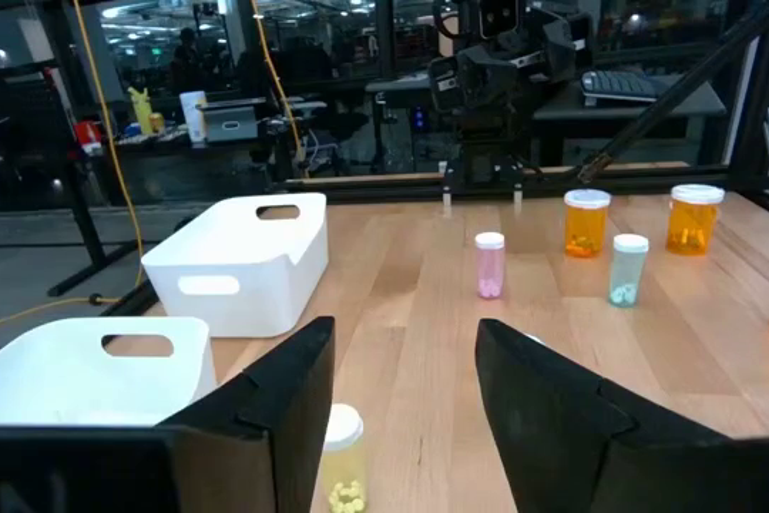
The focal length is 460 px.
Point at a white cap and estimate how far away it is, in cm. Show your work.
Position in the image: (345, 422)
Endpoints: (341, 449), (349, 406)
Size in the image = √((349 - 341)² + (449 - 406)²) = 44 px
True size ≈ 2.2 cm
Distance = focal length · true size / size in the image = 460 · 2.2 / 44 = 23.0 cm
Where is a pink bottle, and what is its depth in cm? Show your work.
Position in the image: (492, 241)
Endpoints: (490, 232), (492, 298)
Size in the image = √((492 - 490)² + (298 - 232)²) = 66 px
True size ≈ 6.6 cm
Distance = focal length · true size / size in the image = 460 · 6.6 / 66 = 46.0 cm
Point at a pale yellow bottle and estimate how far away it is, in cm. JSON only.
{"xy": [342, 476], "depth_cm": 25.2}
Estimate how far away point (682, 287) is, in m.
0.446
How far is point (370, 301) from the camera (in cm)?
48.1
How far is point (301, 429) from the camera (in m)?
0.074
